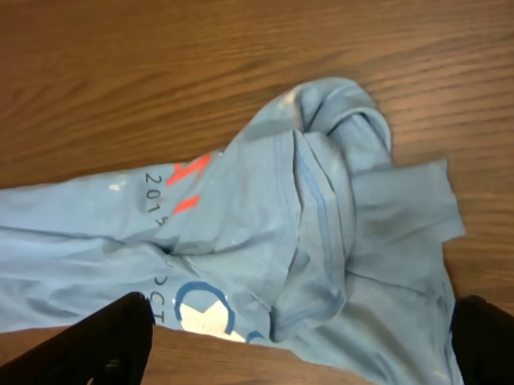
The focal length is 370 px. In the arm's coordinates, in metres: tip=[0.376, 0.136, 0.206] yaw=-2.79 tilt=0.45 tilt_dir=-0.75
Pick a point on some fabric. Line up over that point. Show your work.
Fabric: pixel (275, 238)
Spot straight below the gripper: (357, 216)
Error right in the picture ≈ -0.060 m
Error up in the picture ≈ -0.016 m
Picture right, in the arm's axes = (cos(yaw), sin(yaw)) = (cos(-2.79), sin(-2.79)) = (-0.939, -0.344)
Picture up, in the arm's axes = (-sin(yaw), cos(yaw)) = (0.344, -0.939)
Move = error right · picture right + error up · picture up = -0.060 · (-0.939, -0.344) + (-0.016) · (0.344, -0.939) = (0.051, 0.036) m
Goal = tip + move = (0.376, 0.136) + (0.051, 0.036) = (0.427, 0.172) m
Distance to move = √(0.051² + 0.036²) = 0.062 m
Already lined up (within 0.02 m)? 0.062 ≥ 0.02, so no
